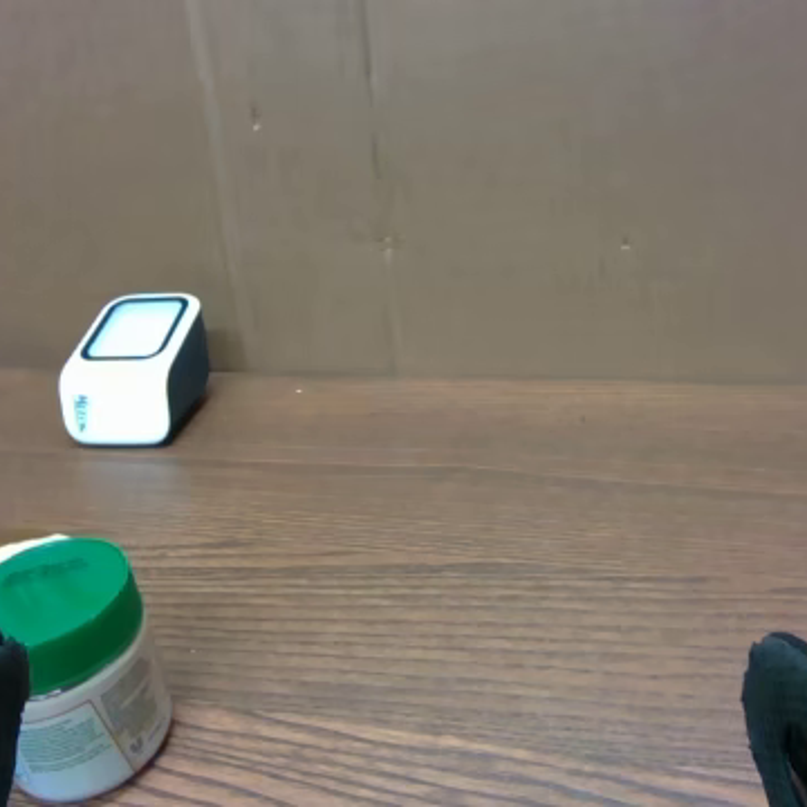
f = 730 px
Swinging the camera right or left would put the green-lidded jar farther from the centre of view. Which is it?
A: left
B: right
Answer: B
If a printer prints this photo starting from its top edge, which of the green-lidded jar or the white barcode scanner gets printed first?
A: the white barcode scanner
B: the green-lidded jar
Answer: A
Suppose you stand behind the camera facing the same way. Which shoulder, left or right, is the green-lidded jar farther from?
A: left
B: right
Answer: B
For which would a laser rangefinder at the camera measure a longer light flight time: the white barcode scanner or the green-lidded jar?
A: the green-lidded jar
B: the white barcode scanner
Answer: B
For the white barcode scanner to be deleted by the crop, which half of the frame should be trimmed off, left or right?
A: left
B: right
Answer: A
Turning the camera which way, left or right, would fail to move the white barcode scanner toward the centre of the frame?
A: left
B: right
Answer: B
